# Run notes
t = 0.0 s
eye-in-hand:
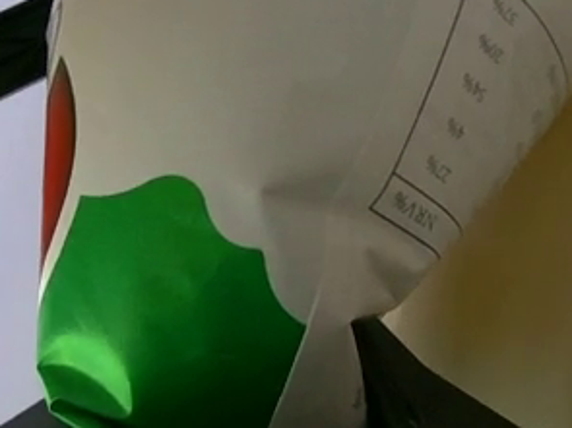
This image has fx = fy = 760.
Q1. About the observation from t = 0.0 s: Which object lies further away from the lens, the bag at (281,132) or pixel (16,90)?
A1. Pixel (16,90).

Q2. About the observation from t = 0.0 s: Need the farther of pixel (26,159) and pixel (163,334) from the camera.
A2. Pixel (26,159).

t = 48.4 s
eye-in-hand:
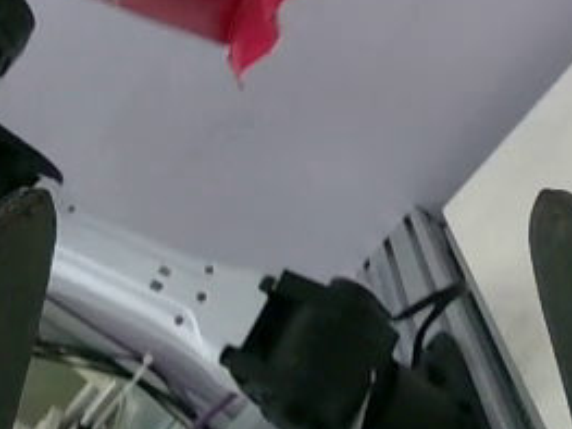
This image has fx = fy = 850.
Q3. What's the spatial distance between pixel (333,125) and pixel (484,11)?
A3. 16.8 centimeters.

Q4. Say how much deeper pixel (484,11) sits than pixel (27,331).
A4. 59.2 centimeters.

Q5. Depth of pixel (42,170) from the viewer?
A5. 57.4 centimeters.

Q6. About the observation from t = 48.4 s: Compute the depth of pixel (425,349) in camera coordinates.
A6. 62.4 centimeters.

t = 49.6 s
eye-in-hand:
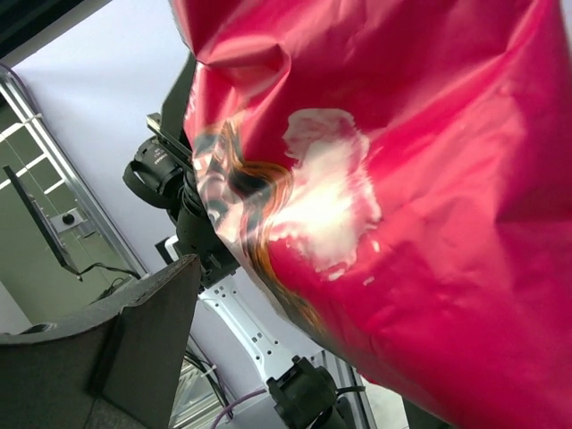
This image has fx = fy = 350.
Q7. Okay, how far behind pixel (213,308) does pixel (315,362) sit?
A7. 23.2 centimeters.

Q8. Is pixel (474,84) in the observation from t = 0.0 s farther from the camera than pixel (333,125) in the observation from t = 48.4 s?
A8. No.

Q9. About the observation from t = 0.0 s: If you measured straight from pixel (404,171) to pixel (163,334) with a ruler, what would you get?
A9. 3.7 centimeters.

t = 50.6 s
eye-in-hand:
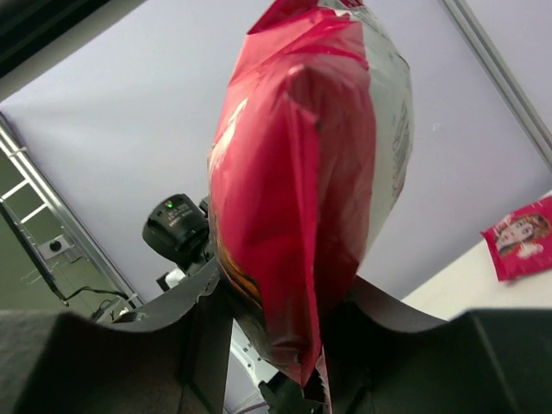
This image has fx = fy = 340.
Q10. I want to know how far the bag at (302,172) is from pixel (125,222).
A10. 80.9 centimeters.

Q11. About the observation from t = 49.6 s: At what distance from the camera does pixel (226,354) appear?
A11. 81.8 centimeters.

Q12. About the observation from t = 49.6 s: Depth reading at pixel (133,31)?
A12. 73.1 centimeters.

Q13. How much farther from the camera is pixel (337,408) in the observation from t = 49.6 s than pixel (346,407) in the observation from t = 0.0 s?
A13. 49.8 centimeters.

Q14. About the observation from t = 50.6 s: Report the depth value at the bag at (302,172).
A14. 6.8 centimeters.

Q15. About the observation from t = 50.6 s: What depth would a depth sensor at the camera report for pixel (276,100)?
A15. 6.3 centimeters.

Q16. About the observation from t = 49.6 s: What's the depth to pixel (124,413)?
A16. 8.2 centimeters.

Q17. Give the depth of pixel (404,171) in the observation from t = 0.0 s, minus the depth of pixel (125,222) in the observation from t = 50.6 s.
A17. -68.9 centimeters.

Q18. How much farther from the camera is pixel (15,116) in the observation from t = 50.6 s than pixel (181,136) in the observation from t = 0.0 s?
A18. 67.1 centimeters.

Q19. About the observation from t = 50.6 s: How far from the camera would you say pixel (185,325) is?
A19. 6.7 centimeters.

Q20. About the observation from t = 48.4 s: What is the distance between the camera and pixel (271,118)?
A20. 77.1 centimeters.

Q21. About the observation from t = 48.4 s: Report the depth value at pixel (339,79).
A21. 75.7 centimeters.

